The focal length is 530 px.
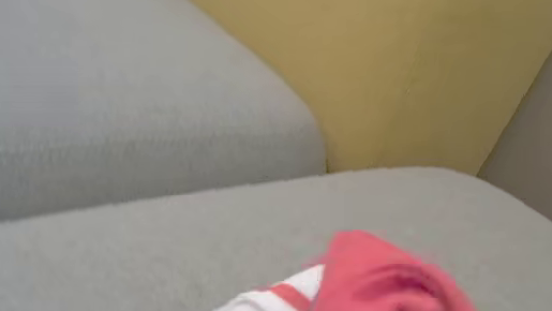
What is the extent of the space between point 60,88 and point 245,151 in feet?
0.57

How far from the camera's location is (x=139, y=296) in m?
0.24

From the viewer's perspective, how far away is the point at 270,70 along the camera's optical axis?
682 mm

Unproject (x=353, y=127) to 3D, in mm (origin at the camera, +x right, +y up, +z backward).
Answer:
(93, 33, -643)

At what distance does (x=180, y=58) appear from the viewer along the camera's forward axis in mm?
584

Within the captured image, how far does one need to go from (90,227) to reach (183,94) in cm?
26.1

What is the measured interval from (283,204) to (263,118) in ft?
0.77

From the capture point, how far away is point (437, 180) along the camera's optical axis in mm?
497

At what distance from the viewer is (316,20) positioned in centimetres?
65.6

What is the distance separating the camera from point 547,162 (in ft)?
2.50

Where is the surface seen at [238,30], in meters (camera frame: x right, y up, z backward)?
(-0.046, 0.159, -0.747)

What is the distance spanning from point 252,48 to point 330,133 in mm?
155

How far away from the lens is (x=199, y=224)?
31.4 cm

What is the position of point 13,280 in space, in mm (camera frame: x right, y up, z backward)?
(-112, -54, -236)

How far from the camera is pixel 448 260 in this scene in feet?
1.17

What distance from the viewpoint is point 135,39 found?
1.872 feet
